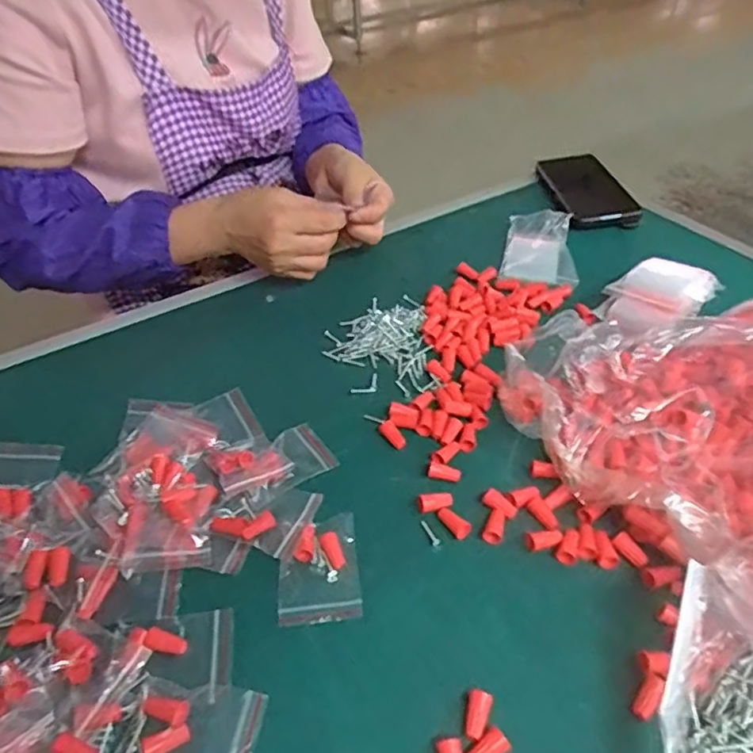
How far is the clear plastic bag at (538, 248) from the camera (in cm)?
63.4
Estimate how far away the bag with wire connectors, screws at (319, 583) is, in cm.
38.4
